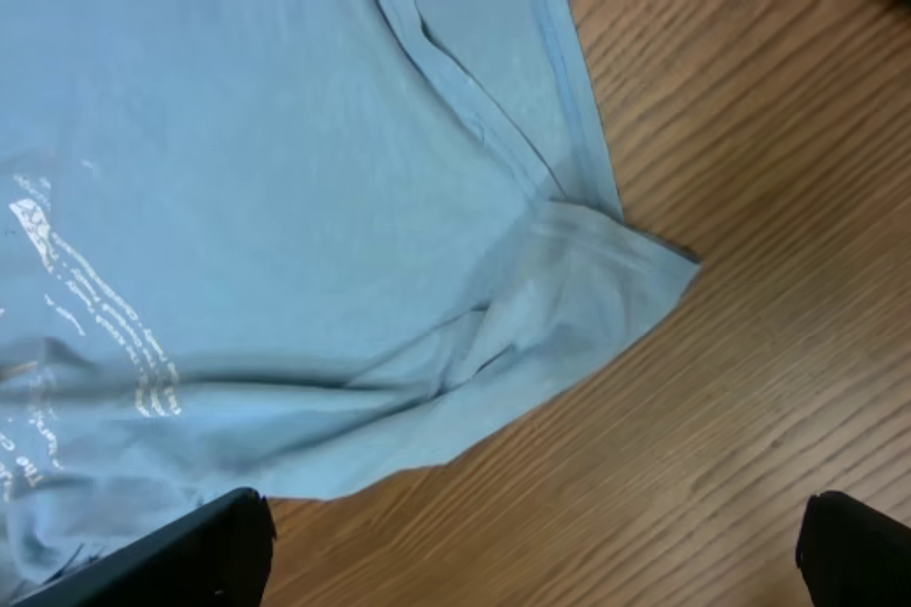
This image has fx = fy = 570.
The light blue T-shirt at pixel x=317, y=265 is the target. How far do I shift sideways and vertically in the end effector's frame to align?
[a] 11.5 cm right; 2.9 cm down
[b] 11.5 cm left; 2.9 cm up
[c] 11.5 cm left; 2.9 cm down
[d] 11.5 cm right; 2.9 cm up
[c]
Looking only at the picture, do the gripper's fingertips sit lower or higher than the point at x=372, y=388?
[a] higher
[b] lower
[b]
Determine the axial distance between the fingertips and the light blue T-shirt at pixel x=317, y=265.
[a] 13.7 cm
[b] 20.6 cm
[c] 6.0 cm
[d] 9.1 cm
[b]
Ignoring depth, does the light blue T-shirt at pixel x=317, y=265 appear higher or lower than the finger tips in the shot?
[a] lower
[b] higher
[b]
